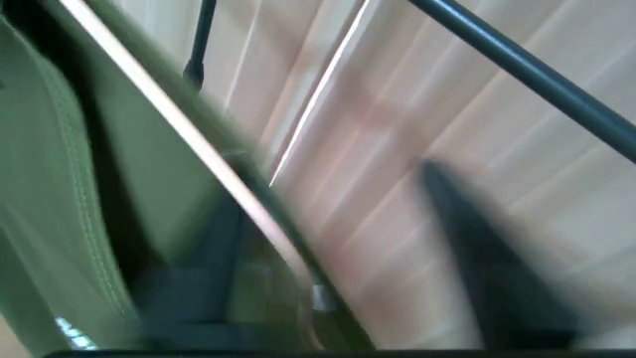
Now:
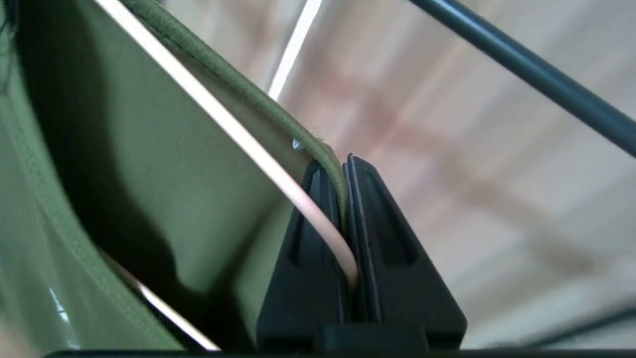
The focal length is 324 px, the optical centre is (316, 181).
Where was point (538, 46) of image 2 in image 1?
[589, 87]
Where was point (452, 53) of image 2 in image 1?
[495, 89]
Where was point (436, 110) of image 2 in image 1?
[474, 145]
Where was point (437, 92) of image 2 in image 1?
[477, 127]
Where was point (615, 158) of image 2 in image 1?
out of view
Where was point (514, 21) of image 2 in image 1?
[564, 61]
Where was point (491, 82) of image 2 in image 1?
[535, 120]
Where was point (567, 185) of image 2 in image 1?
[614, 231]
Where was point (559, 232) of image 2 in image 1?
[602, 278]
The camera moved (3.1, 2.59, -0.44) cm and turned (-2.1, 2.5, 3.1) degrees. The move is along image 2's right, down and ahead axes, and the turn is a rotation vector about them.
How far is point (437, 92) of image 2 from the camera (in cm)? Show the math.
Match in image 1: (477, 127)
Lens distortion: small
Without the rotation = (477, 127) rotated by (2.1, -2.5, -3.1) degrees = (457, 108)
Disparity in x = 457 - 437 = 20 px
Pixels from centre = 457 - 316 = 141 px
Depth = (focal length * move right - pixels from centre * move ahead) / disparity = (324 * 3.1 - 141 * (-0.44)) / 20 = (1004.4 - (-62.04)) / 20 = 1066.44 / 20 = 53.3 cm
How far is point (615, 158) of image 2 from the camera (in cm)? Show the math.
Match in image 1: out of view, so can't triangulate
Depth ~ 44.9 cm
